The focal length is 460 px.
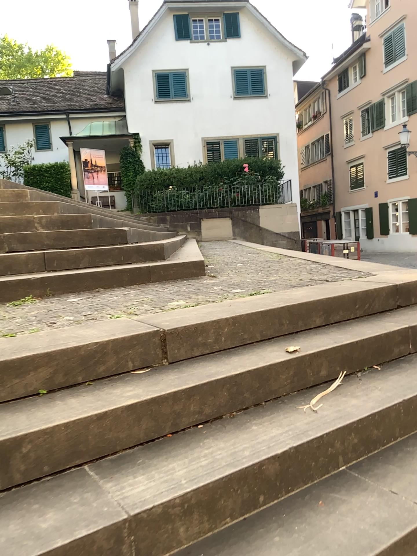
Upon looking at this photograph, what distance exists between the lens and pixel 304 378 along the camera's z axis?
1.93m

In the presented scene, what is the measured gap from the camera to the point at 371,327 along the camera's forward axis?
2.30 m

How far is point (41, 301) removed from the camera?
8.73 ft

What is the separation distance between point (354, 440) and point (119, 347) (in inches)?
36.2

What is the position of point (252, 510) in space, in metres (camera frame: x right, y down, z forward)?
(0.13, 0.69, 1.35)

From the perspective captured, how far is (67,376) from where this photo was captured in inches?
65.7

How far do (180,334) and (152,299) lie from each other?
659mm

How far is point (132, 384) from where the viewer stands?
5.40ft

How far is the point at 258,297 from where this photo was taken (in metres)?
2.38

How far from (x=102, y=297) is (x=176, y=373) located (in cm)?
112

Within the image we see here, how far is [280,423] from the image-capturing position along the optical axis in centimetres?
159

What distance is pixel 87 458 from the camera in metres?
1.42

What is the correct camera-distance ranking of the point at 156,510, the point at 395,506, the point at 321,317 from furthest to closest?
the point at 321,317, the point at 395,506, the point at 156,510

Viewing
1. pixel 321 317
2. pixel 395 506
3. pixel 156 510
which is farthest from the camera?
pixel 321 317

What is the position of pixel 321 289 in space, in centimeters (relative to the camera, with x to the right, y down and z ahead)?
(63, 9, 256)

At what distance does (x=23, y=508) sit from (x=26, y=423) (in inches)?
9.9

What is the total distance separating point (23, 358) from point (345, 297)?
1657 millimetres

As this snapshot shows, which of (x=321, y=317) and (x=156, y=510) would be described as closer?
(x=156, y=510)

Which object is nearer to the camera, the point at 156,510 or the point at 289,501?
the point at 156,510

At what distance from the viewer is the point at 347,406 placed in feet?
5.60

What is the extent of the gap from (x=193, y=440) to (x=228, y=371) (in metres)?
0.30

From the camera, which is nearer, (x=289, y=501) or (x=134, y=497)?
(x=134, y=497)

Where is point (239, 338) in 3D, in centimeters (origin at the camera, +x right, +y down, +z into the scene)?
(14, 30, 210)
